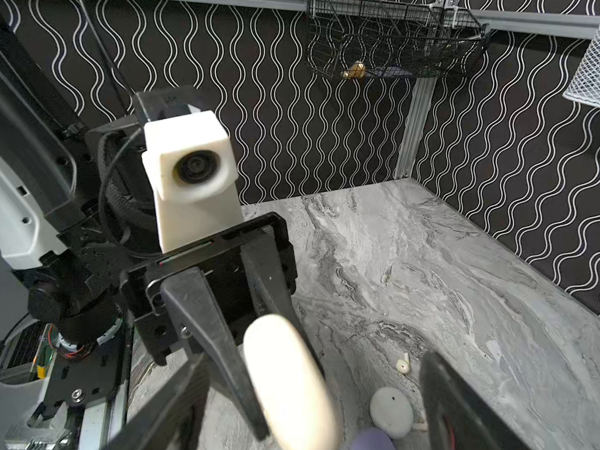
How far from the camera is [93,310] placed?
13.82 inches

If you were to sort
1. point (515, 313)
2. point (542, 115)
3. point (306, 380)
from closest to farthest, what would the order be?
point (306, 380)
point (515, 313)
point (542, 115)

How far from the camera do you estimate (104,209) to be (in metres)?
0.218

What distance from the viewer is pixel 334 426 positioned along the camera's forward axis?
0.330 feet

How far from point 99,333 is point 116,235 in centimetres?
20.7

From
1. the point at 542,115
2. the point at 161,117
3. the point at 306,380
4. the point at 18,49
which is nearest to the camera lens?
the point at 306,380

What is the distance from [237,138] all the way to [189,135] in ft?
1.822

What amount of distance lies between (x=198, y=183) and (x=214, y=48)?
50.7 cm

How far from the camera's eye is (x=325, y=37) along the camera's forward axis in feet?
1.939

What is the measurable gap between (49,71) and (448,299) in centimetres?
75.1

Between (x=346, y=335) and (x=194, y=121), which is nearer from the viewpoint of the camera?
(x=194, y=121)

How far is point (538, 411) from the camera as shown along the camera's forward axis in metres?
0.358

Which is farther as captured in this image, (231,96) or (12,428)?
(231,96)

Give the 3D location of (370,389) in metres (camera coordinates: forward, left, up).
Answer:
(0.371, -0.090, -0.196)

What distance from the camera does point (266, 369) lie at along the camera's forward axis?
0.105 meters

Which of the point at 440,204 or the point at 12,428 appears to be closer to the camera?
the point at 12,428

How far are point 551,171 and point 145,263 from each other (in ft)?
2.281

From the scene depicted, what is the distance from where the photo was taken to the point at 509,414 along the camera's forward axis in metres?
0.354

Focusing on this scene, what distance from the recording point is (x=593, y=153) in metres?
0.466

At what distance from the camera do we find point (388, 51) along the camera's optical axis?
0.660 meters

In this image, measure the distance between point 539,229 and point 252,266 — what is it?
0.663 m

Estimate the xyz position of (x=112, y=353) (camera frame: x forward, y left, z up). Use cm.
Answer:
(38.5, 23.7, -15.2)

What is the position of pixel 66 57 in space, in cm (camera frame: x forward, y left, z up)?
(46.6, 37.7, 25.5)
